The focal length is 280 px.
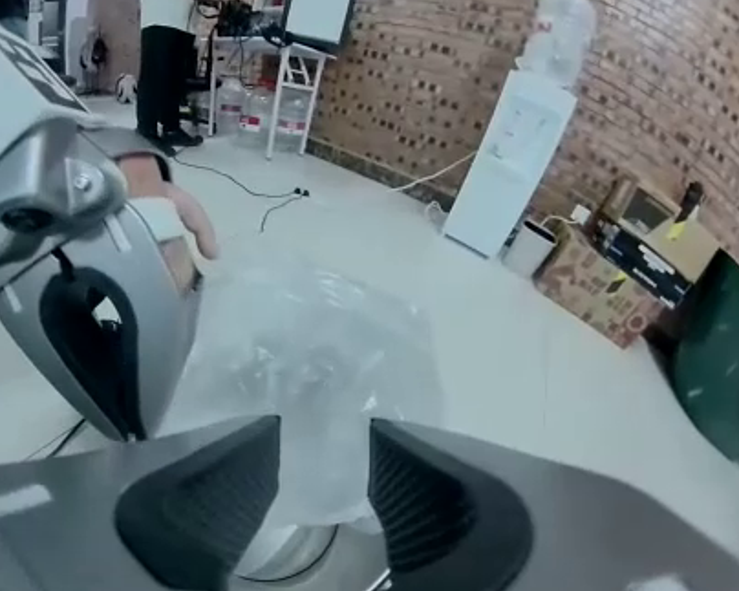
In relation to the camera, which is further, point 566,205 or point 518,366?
point 566,205

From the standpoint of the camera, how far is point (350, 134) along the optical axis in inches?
71.34

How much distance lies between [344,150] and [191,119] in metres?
1.368

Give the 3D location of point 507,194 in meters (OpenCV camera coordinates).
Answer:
(0.648, -0.455, 1.192)

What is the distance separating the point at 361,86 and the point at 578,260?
1670 millimetres

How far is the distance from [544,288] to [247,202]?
1464 millimetres

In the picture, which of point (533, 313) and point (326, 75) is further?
point (326, 75)

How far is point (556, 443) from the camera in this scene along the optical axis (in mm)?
649

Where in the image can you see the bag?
(308, 376)

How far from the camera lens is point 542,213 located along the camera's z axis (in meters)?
1.494

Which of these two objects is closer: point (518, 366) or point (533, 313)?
point (518, 366)

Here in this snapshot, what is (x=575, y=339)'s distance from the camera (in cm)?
108.6

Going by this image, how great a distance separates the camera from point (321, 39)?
4.215ft

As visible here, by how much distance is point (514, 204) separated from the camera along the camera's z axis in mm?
1195

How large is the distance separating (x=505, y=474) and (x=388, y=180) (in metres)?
1.970

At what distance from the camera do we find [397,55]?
55.34 inches

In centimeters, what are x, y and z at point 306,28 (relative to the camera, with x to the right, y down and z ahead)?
(-31.6, -160.2, 121.3)

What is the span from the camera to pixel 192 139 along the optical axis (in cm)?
147.6
